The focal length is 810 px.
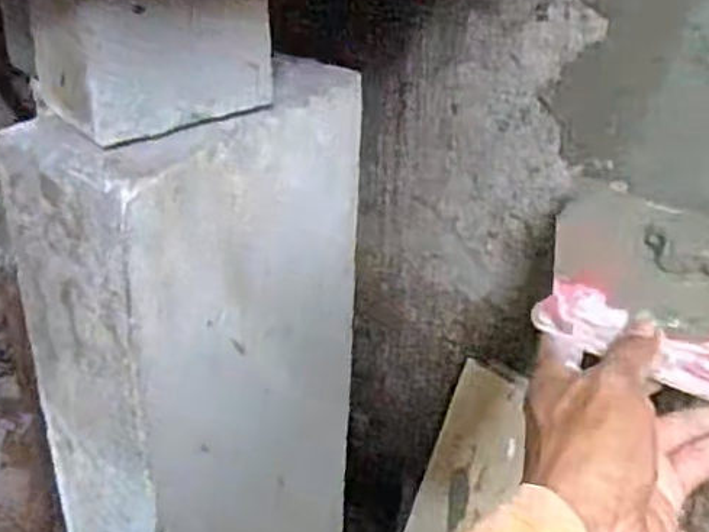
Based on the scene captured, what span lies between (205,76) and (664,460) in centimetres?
29.2

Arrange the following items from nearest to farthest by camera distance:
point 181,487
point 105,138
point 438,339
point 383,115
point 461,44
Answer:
point 105,138
point 181,487
point 461,44
point 383,115
point 438,339

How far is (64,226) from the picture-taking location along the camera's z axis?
392mm

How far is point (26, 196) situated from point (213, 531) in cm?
26.1

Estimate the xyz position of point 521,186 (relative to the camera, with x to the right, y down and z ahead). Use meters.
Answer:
(0.126, -0.061, 0.628)

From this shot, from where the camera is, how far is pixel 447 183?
67.6cm

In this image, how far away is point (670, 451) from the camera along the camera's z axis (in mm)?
411

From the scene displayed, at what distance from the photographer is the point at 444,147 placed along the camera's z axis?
0.66m

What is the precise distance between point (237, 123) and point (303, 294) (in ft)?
0.47

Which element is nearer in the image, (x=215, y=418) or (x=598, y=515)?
(x=598, y=515)

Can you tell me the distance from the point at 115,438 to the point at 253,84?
213 millimetres

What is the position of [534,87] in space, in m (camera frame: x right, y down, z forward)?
(0.127, -0.127, 0.581)

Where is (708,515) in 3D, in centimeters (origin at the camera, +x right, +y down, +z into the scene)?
(26.1, 18.4, 63.4)

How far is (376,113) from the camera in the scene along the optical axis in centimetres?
69.8

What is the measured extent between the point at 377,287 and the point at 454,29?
0.915ft

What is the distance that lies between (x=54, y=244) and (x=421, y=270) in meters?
0.40

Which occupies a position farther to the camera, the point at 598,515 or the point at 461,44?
the point at 461,44

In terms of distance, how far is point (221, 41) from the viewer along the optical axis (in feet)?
1.30

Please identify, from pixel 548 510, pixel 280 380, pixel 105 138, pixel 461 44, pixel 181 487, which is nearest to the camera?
pixel 548 510

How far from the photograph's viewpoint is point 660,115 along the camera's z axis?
527mm

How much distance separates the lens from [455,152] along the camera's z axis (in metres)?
0.66

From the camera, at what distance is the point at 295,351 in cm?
54.1

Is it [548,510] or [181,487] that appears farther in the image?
[181,487]
